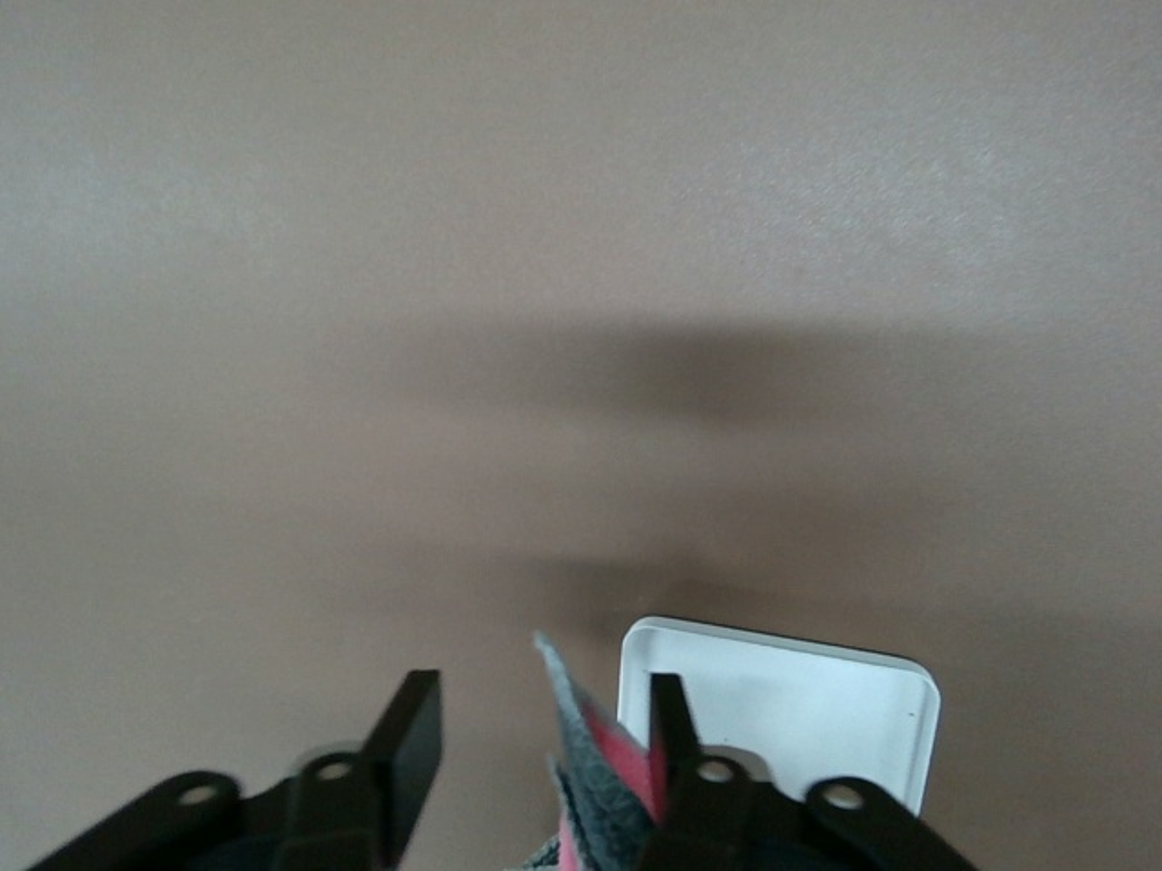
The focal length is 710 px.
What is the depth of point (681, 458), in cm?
23.1
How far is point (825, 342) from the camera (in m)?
0.21
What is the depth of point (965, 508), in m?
0.21
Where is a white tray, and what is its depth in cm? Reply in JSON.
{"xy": [805, 712], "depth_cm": 23.5}
